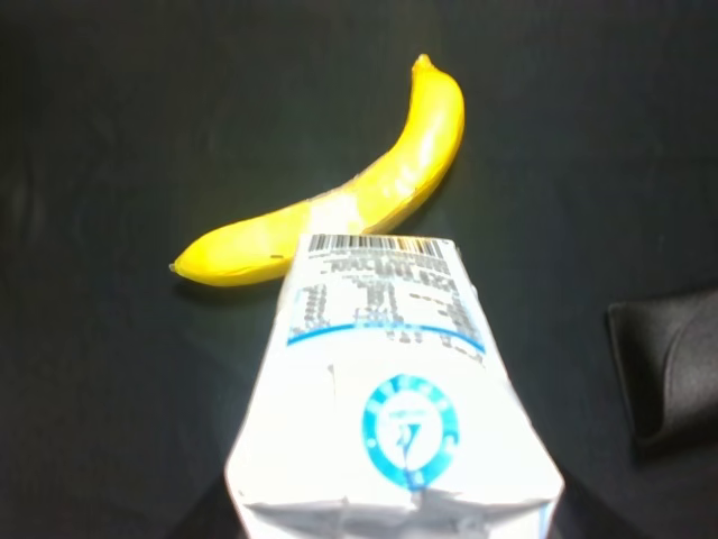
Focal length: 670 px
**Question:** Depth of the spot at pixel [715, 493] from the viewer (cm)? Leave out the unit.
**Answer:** 36

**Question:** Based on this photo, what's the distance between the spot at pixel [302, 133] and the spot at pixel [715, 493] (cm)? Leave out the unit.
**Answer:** 30

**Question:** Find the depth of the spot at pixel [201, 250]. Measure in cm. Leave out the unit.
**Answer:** 34

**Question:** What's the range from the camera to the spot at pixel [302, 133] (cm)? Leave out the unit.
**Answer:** 39

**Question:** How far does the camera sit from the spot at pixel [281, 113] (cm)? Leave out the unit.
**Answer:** 39

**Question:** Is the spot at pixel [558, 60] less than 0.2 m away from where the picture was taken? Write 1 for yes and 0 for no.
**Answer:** 0

